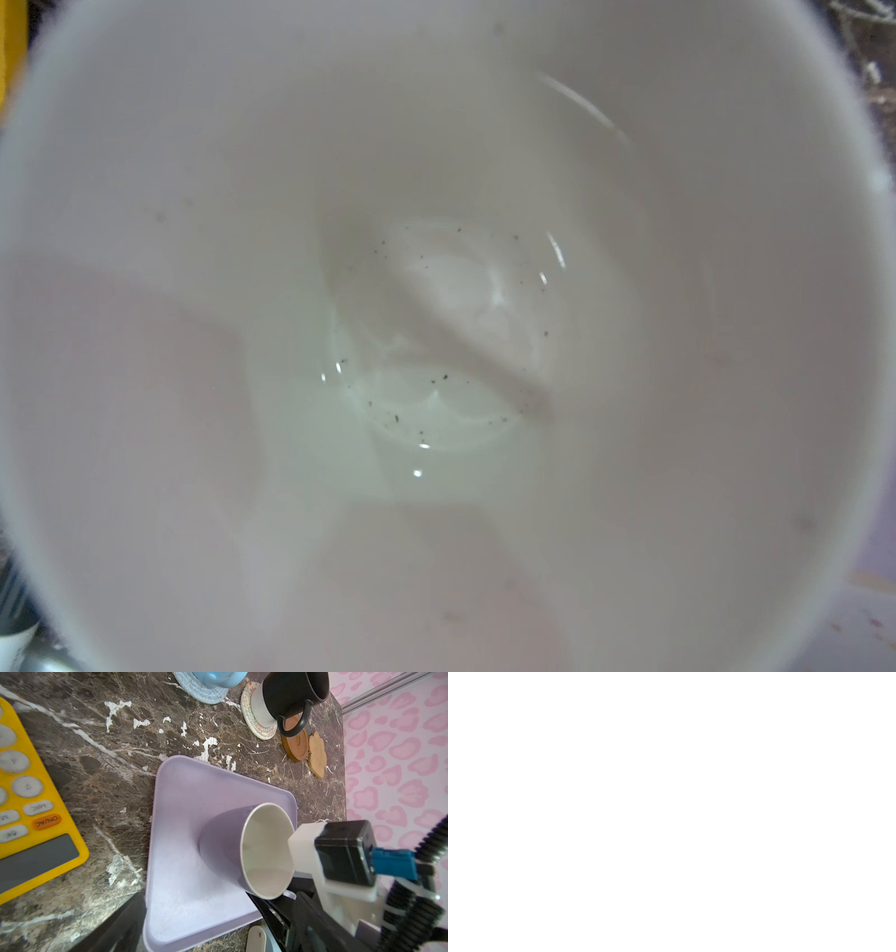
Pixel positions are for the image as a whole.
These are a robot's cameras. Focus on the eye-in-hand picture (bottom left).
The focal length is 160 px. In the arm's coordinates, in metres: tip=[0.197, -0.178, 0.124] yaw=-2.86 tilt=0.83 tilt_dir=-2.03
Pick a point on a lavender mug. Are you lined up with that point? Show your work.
Lavender mug: pixel (223, 846)
Where the gripper would land, going straight down: (158, 867)
Offset right in the picture ≈ 0.043 m
Offset up in the picture ≈ 0.025 m
Picture right, in the arm's axes = (cos(yaw), sin(yaw)) = (cos(-2.86), sin(-2.86)) = (-0.961, -0.278)
Picture up, in the arm's axes = (-sin(yaw), cos(yaw)) = (0.278, -0.961)
Move = offset right × picture right + offset up × picture up = 0.043 × (-0.961, -0.278) + 0.025 × (0.278, -0.961) = (-0.034, -0.036) m
Goal = tip + move = (0.197, -0.178) + (-0.034, -0.036) = (0.163, -0.214) m
Distance to move = √((-0.034)² + (-0.036)²) = 0.050 m
Lined up (within 0.02 m)? 0.050 ≥ 0.02, so no
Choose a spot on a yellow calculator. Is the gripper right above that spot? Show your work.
Yellow calculator: pixel (36, 817)
Where the gripper would land, going straight down: (158, 867)
Offset right in the picture ≈ -0.098 m
Offset up in the picture ≈ 0.049 m
Picture right, in the arm's axes = (cos(yaw), sin(yaw)) = (cos(-2.86), sin(-2.86)) = (-0.961, -0.278)
Picture up, in the arm's axes = (-sin(yaw), cos(yaw)) = (0.278, -0.961)
Move = offset right × picture right + offset up × picture up = -0.098 × (-0.961, -0.278) + 0.049 × (0.278, -0.961) = (0.108, -0.020) m
Goal = tip + move = (0.197, -0.178) + (0.108, -0.020) = (0.305, -0.198) m
Distance to move = √(0.108² + (-0.020)²) = 0.110 m
Lined up (within 0.02 m)? 0.110 ≥ 0.02, so no
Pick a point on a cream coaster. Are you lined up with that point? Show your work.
Cream coaster: pixel (260, 731)
Where the gripper would land, going straight down: (158, 867)
Offset right in the picture ≈ 0.184 m
Offset up in the picture ≈ 0.223 m
Picture right, in the arm's axes = (cos(yaw), sin(yaw)) = (cos(-2.86), sin(-2.86)) = (-0.961, -0.278)
Picture up, in the arm's axes = (-sin(yaw), cos(yaw)) = (0.278, -0.961)
Move = offset right × picture right + offset up × picture up = 0.184 × (-0.961, -0.278) + 0.223 × (0.278, -0.961) = (-0.115, -0.265) m
Goal = tip + move = (0.197, -0.178) + (-0.115, -0.265) = (0.082, -0.443) m
Distance to move = √((-0.115)² + (-0.265)²) = 0.289 m
Lined up (within 0.02 m)? 0.289 ≥ 0.02, so no
